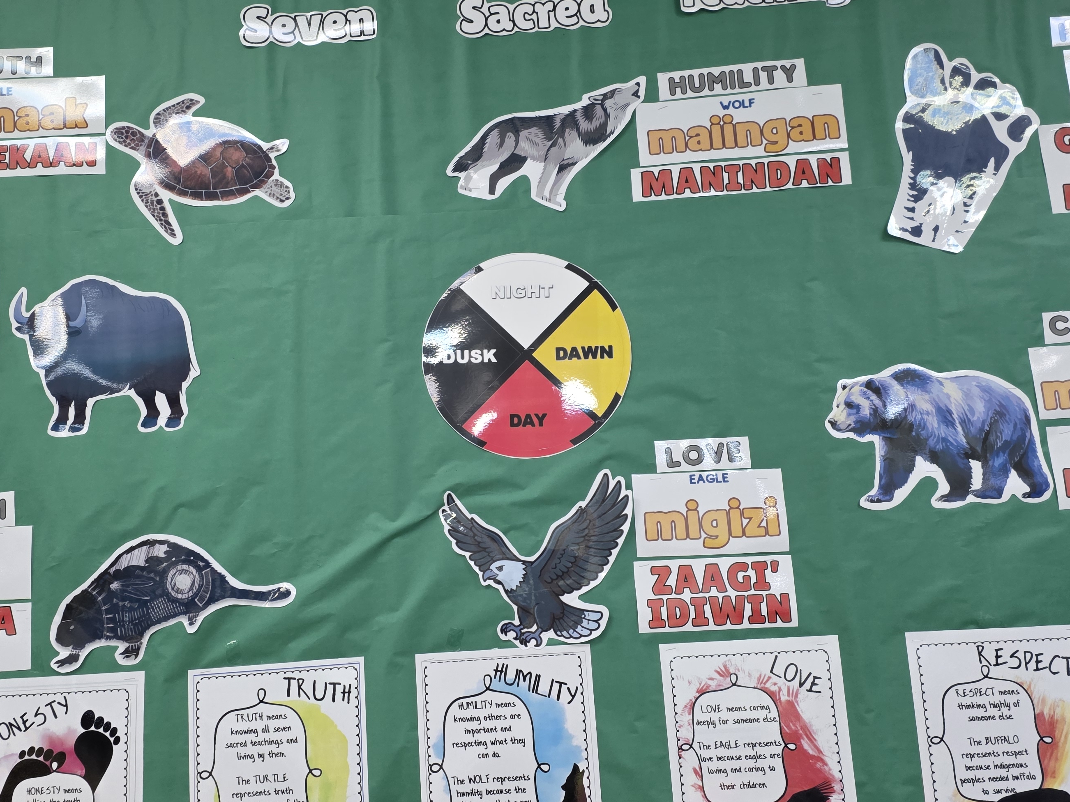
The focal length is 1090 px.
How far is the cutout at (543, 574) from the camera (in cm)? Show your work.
Edges: (439, 514), (630, 514)
True span ≈ 23.7 cm
Apparent span = 630 - 439 = 191 px
Depth = focal length × true span / apparent span = 1090 × 23.7 / 191 = 135.3 cm
